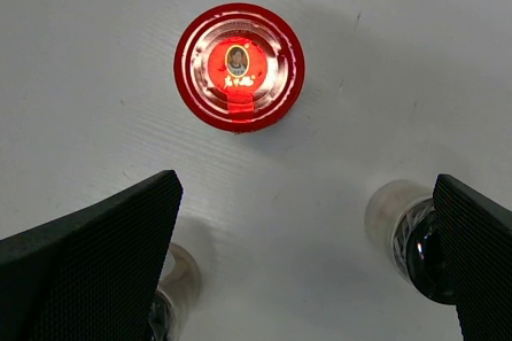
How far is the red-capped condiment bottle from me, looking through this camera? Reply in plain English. The range from the camera to the red-capped condiment bottle is 0.226 m.
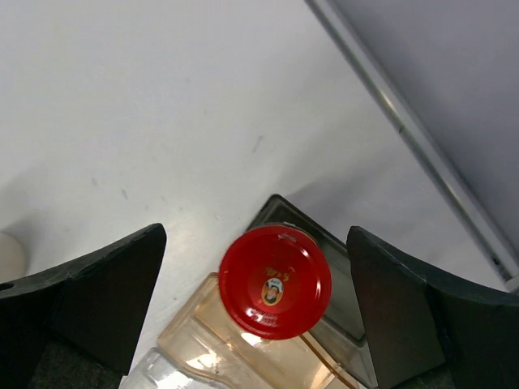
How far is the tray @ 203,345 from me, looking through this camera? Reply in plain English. The range from the camera to the tray @ 203,345 is 0.321 m.
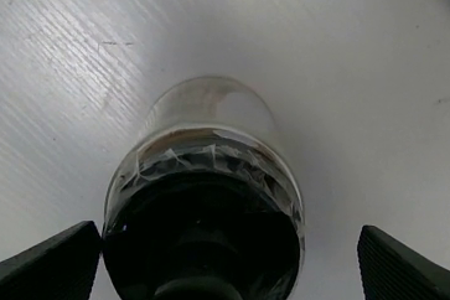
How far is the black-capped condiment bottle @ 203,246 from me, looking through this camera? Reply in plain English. The range from the camera to the black-capped condiment bottle @ 203,246 is 0.112 m.
